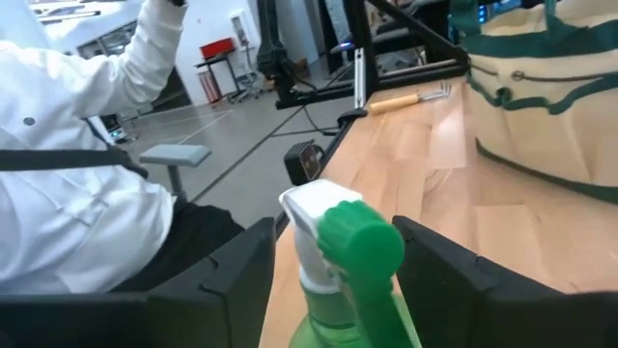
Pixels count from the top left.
Input: What's the difference between how far the spot at (255, 121) is and how far the spot at (282, 331) is from the camera? Use m. Answer in JSON.
Output: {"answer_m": 3.891}
Input: Say the depth of the spot at (245, 42). Use m. Answer in JSON.
Output: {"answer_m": 5.489}
Input: Estimate how far from the lens the spot at (171, 243) is. Use m. Answer in JSON.
Output: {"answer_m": 0.662}
